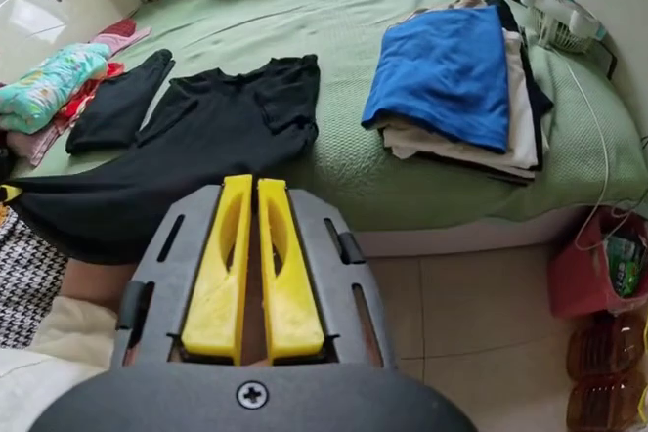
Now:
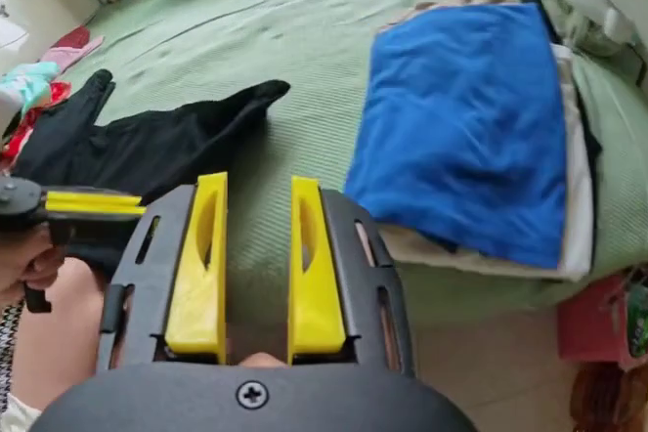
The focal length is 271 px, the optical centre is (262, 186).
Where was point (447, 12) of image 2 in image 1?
[434, 13]
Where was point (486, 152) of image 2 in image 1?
[449, 85]
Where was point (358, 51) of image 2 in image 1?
[374, 43]
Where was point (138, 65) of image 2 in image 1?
[194, 49]
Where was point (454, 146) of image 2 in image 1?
[429, 80]
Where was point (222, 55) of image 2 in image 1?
[269, 44]
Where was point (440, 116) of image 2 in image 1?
[422, 68]
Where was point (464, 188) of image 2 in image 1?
[436, 101]
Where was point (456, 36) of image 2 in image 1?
[437, 27]
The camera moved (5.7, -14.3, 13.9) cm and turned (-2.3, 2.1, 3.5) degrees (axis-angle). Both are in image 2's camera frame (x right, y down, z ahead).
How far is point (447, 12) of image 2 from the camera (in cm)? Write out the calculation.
Match in image 1: (434, 13)
Lens distortion: too large to triangulate
Depth by eye ≈ 25.0 cm
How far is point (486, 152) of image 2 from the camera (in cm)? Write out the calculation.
Match in image 1: (449, 85)
Lens distortion: too large to triangulate
Depth by eye ≈ 18.4 cm
